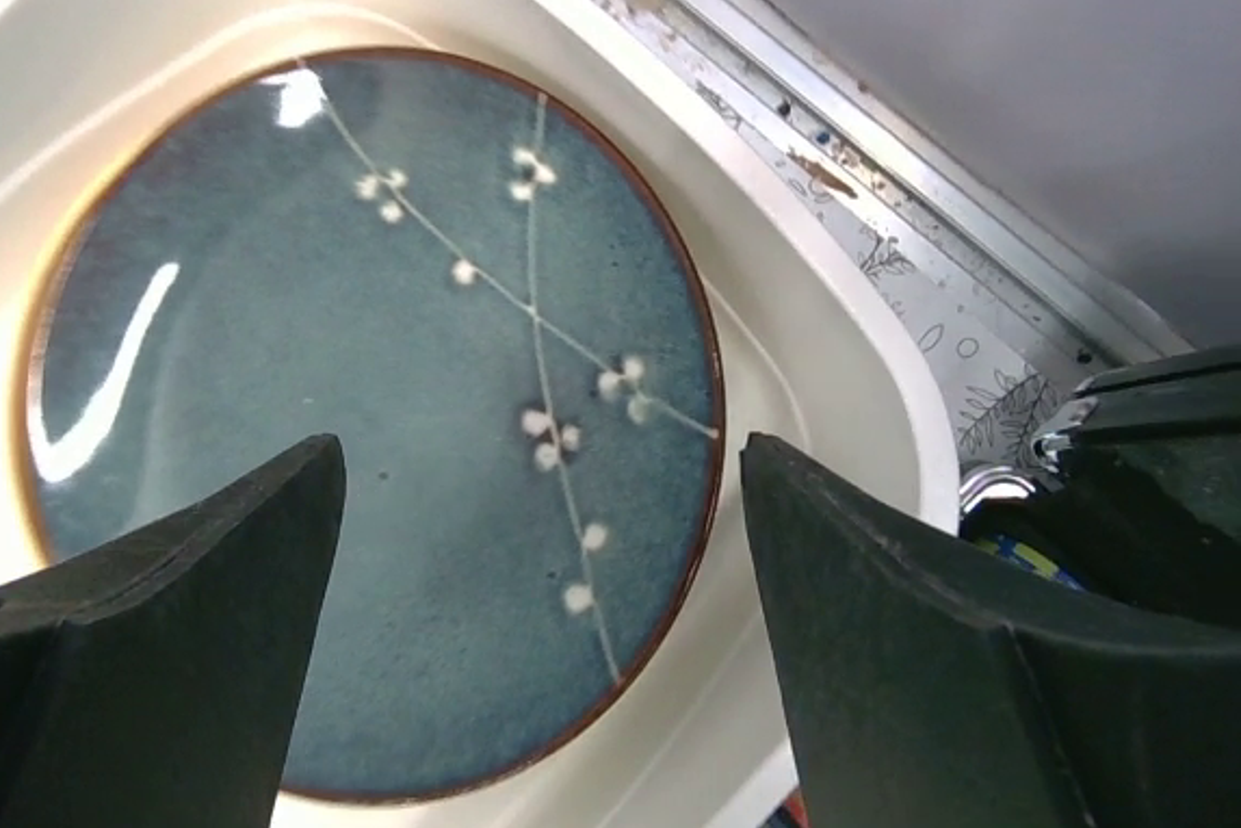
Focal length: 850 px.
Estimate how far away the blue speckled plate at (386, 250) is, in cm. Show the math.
Actual span ≈ 20.9 cm
Edges: (137, 162), (646, 658)
Span in pixels = √((646 − 137)² + (658 − 162)²) = 711 px
Depth = focal length × actual span / span in pixels = 850 × 20.9 / 711 = 25.0 cm
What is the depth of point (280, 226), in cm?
26.0
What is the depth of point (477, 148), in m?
0.242
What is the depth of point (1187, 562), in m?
0.206
